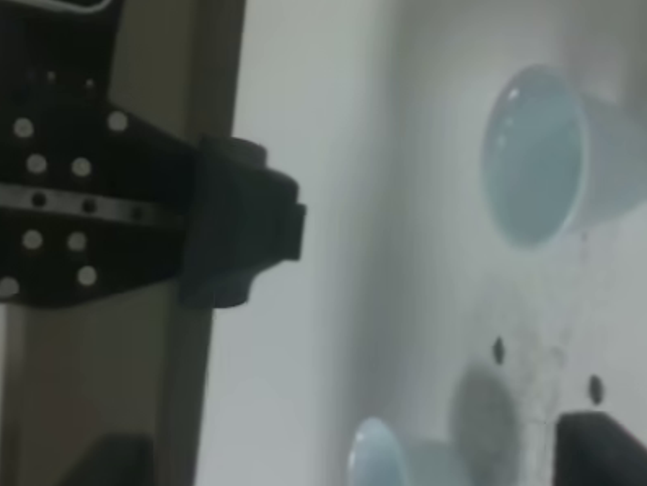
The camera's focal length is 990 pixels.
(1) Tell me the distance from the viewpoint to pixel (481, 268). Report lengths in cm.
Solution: 41.0 centimetres
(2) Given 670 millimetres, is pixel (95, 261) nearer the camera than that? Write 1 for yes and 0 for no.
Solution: 1
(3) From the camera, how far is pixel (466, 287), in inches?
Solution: 16.6 inches
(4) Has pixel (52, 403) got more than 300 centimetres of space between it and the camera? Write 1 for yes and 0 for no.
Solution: 0
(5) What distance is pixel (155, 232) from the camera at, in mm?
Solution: 299 millimetres
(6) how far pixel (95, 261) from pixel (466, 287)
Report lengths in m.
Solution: 0.181 metres
